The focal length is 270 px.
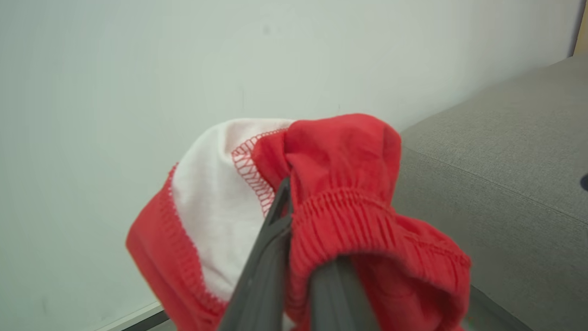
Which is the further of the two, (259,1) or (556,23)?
(556,23)

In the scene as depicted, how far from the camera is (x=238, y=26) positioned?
498 millimetres

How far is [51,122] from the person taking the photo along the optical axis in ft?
1.380

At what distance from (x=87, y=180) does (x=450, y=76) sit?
3.189 ft

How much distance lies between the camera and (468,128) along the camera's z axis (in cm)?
54.0

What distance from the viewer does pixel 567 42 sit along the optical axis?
1.037 meters

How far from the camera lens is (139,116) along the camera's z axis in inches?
18.78

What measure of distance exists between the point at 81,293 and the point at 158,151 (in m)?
0.358

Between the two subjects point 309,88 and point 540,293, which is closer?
point 540,293

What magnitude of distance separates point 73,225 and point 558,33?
1692mm

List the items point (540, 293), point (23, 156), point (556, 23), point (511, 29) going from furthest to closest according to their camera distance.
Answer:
point (556, 23), point (511, 29), point (23, 156), point (540, 293)

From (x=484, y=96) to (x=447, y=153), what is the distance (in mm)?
322

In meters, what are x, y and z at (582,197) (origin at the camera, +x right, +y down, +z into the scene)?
(0.411, 0.045, 0.346)

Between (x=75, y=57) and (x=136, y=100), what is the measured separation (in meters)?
0.104

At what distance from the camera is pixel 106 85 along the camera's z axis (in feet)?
1.439

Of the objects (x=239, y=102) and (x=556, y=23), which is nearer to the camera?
(x=239, y=102)

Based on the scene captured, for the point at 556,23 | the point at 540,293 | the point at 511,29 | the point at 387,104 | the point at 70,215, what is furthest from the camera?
the point at 556,23

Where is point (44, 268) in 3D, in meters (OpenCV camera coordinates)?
(-0.491, 0.202, 0.484)

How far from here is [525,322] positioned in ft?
1.332

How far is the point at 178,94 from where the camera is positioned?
0.493 meters

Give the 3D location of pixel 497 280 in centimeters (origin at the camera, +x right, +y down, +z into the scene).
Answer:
(35.5, 20.1, 43.2)

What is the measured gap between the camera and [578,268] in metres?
0.327

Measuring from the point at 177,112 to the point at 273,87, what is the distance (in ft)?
0.670
